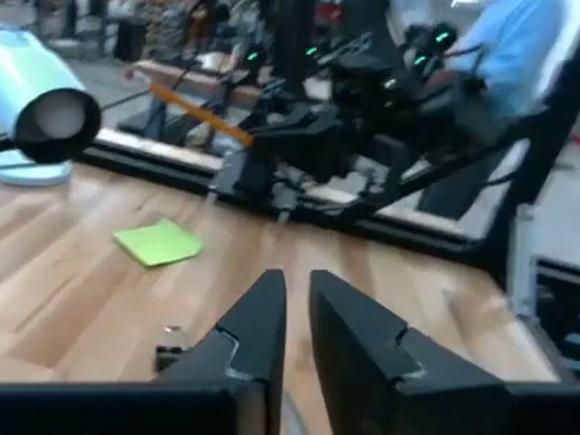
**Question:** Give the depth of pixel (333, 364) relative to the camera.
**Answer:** About 8.5cm.

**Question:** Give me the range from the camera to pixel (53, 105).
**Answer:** About 52.7cm.

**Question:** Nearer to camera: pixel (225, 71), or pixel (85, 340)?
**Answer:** Pixel (85, 340).

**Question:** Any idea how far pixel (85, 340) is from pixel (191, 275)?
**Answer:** About 14.1cm.

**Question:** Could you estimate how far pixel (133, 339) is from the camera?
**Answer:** About 36.6cm.

